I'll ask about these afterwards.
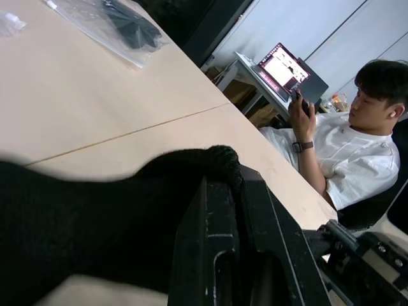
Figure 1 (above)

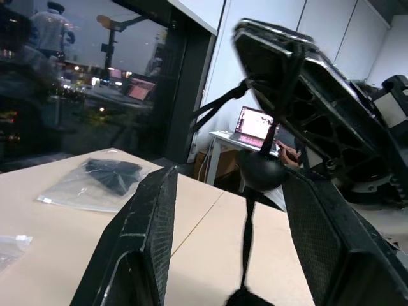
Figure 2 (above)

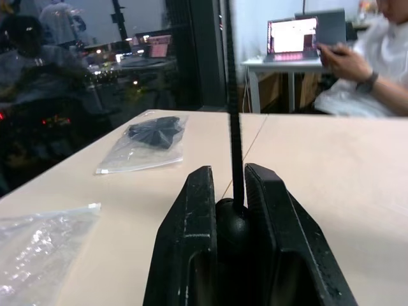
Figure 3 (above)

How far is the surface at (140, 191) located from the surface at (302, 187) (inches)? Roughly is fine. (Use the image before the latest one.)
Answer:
2
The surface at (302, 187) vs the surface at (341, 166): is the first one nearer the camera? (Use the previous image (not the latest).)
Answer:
Yes.
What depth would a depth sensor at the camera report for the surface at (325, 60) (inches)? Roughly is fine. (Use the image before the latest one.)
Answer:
3
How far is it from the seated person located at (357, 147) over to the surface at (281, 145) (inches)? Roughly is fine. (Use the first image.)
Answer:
10
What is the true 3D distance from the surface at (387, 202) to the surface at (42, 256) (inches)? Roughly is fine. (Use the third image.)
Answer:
18
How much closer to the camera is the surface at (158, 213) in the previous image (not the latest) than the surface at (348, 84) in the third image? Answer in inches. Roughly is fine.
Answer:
31
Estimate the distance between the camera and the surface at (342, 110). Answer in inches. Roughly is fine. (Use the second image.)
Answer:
3
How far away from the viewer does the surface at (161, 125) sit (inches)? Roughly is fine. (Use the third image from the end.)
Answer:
15
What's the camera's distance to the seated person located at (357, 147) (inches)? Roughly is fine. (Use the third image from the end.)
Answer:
35
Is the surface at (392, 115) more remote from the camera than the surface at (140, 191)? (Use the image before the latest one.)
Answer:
Yes.
